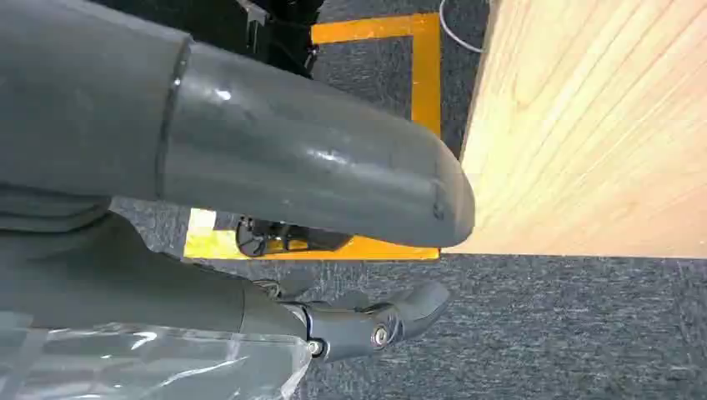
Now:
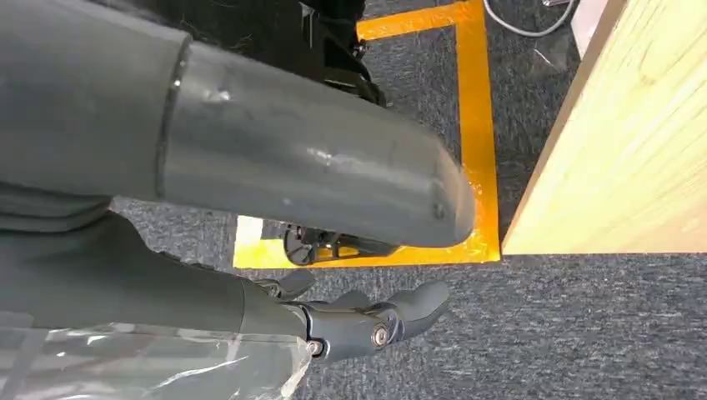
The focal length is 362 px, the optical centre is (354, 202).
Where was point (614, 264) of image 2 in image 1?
[536, 265]
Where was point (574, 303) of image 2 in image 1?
[501, 299]
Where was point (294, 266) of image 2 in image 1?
[245, 257]
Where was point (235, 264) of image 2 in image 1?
[186, 254]
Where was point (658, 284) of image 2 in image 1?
[571, 283]
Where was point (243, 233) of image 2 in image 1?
[195, 223]
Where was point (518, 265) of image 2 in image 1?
[454, 263]
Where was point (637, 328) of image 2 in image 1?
[551, 322]
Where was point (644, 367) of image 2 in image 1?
[554, 356]
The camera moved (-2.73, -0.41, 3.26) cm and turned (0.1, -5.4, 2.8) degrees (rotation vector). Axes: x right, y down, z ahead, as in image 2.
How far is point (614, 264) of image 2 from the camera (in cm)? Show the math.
Match in image 1: (536, 265)
Lens distortion: small
Without the rotation = (536, 265) rotated by (-0.1, 5.4, -2.8) degrees = (584, 259)
Disparity in x = 584 − 614 = -30 px
Pixels from centre = 584 − 354 = 230 px
Depth = (focal length × move right − pixels from centre × move ahead) ÷ disparity = (362 × (-2.73) − 230 × 3.26) ÷ (-30) = (-988.26 − 749.8) ÷ (-30) = -1738.06 ÷ (-30) = 57.9 cm
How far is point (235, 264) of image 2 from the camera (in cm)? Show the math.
Match in image 1: (186, 254)
Lens distortion: small
Without the rotation = (186, 254) rotated by (-0.1, 5.4, -2.8) degrees = (228, 260)
Disparity in x = 228 − 235 = -7 px, too small to triangulate
Depth by eye ≈ 76.3 cm
